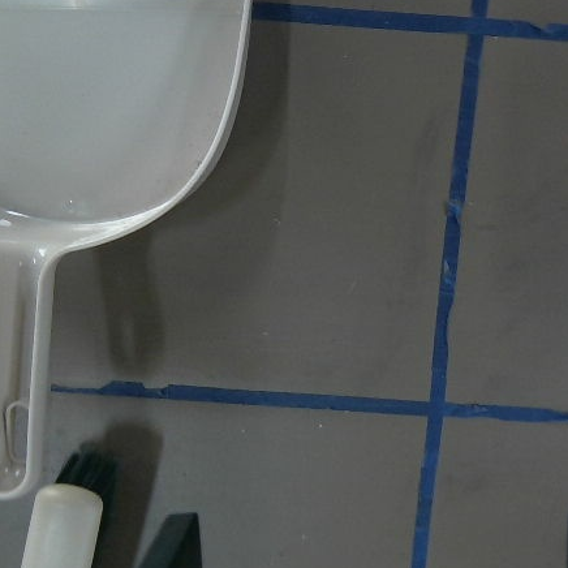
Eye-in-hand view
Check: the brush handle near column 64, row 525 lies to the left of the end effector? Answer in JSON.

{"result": true}

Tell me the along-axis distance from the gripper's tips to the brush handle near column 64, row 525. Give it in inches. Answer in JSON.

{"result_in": 7.7}

